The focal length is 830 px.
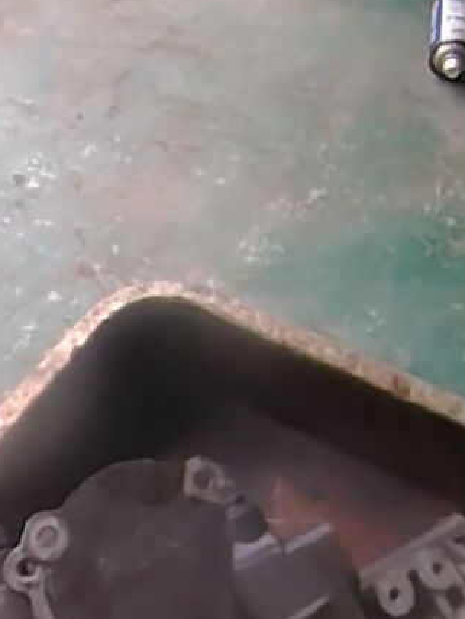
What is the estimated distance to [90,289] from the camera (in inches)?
31.17

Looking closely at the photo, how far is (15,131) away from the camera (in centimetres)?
95.2

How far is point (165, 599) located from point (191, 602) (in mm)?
11

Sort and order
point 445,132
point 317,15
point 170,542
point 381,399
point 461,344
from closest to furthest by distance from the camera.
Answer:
1. point 170,542
2. point 381,399
3. point 461,344
4. point 445,132
5. point 317,15

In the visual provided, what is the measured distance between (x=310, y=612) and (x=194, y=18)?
896mm

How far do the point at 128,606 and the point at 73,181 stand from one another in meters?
0.606

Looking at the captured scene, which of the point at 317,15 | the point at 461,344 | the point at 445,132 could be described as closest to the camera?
the point at 461,344

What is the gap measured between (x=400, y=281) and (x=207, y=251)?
0.631 feet

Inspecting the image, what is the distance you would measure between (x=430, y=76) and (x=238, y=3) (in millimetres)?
333

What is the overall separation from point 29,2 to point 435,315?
2.466 feet

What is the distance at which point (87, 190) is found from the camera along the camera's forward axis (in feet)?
2.878

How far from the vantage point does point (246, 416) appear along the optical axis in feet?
2.250

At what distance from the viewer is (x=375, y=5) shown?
1.159 meters

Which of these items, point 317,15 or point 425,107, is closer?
point 425,107

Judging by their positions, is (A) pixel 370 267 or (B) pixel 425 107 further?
(B) pixel 425 107

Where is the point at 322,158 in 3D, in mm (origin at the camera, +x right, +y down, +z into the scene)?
(101, -170, 916)

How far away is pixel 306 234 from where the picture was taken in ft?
2.785

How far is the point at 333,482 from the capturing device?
0.683 metres

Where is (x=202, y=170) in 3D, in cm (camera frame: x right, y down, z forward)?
(-3.4, -15.4, 90.4)

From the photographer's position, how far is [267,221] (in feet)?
2.793

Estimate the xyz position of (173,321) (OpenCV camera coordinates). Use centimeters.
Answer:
(-4.6, 0.8, 64.9)

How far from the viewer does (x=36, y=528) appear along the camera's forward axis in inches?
13.84

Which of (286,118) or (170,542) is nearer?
(170,542)
